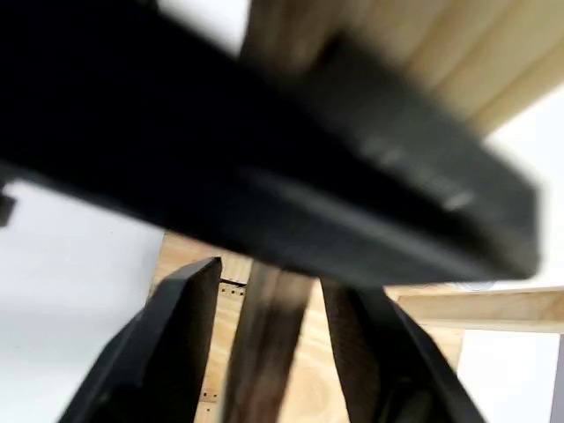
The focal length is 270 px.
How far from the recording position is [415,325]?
66 millimetres

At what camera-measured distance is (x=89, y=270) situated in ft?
0.57

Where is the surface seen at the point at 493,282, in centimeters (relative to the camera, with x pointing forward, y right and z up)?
(6.3, 5.1, -1.2)

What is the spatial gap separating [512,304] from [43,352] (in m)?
0.26

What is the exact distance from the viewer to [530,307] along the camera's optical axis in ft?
0.38

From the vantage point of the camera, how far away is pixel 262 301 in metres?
0.08

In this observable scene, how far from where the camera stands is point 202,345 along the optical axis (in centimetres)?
8.8

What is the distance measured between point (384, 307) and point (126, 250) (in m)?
0.17

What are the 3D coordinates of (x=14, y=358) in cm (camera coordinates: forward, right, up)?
(16.2, -16.4, -7.7)

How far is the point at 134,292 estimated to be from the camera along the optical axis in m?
0.18

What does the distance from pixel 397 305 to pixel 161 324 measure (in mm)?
58

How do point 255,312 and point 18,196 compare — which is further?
point 18,196

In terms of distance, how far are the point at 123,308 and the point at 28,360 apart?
6.3cm

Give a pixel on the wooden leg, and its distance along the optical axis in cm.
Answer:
(263, 353), 8.1 cm

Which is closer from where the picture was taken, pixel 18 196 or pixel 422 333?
pixel 422 333

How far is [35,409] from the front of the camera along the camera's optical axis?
163 mm

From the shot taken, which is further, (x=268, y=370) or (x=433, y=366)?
(x=268, y=370)

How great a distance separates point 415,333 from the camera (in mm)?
62
